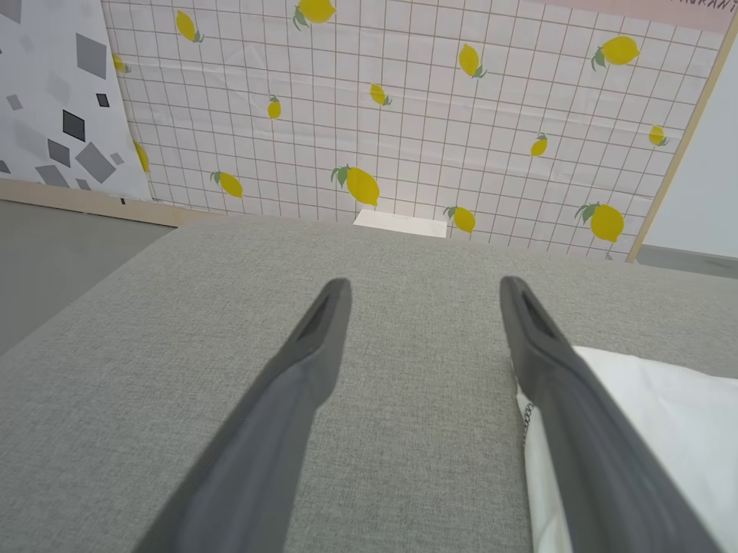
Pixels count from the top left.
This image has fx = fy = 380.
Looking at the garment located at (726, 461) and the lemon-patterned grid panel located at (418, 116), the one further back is the lemon-patterned grid panel.
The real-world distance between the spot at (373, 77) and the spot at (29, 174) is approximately 105.7 centimetres.
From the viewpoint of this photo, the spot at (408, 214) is 94.3 centimetres away.
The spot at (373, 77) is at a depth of 78.0 centimetres.
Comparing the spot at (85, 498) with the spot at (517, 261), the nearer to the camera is the spot at (85, 498).
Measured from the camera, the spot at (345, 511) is 18.5 centimetres away.
